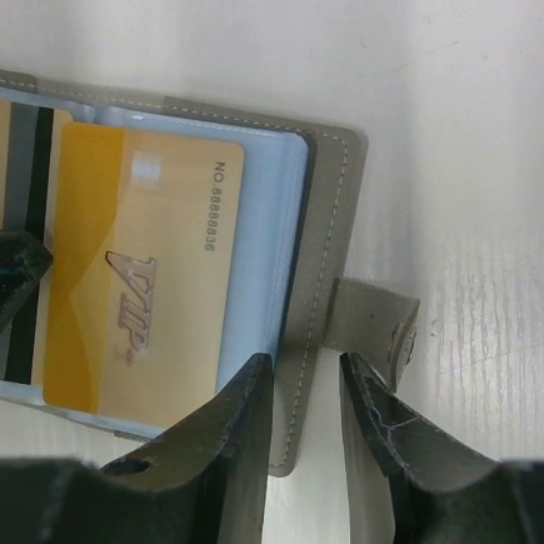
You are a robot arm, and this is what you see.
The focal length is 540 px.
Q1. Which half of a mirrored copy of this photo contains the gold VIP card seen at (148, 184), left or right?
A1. right

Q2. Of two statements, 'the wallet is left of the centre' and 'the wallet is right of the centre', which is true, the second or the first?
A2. the first

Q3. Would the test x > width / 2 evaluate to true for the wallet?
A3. no

